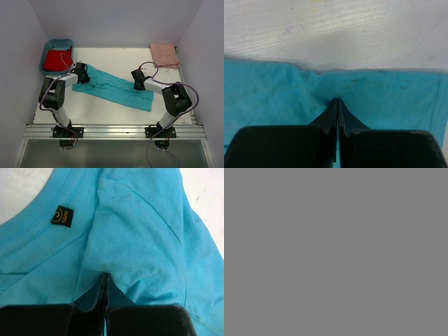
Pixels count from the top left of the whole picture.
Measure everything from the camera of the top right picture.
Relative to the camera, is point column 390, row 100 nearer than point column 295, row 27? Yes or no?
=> No.
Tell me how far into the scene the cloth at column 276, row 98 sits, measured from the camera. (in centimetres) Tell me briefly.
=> I'd say 14.3 centimetres.
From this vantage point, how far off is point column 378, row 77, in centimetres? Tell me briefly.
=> The depth is 14.0 centimetres.
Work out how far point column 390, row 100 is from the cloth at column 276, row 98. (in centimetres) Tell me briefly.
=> Roughly 12.0 centimetres.
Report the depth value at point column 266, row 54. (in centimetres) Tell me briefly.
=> Around 13.4 centimetres.
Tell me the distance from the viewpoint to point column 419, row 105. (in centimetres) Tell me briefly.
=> Point column 419, row 105 sits about 15.1 centimetres away.
